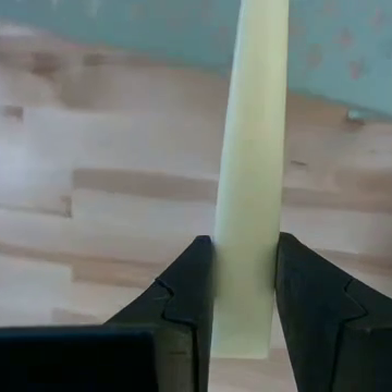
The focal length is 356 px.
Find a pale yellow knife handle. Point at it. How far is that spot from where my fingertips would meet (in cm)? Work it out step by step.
Where the fingertips would meet: pixel (250, 255), depth: about 10.9 cm
Pale yellow knife handle: pixel (252, 163), depth: about 10.0 cm
Forward = object depth - fingertip depth = 10.0 - 10.9 = -0.9 cm
Right of the fingertips: about 0.0 cm
Down from the fingertips: about -2.7 cm
Total distance = sqrt(forward^2 + right^2 + down^2) = sqrt((-0.9)^2 + 0.0^2 + (-2.7)^2) = 2.8 cm
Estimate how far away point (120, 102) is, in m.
0.271
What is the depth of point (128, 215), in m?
0.287
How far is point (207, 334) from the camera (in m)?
0.084
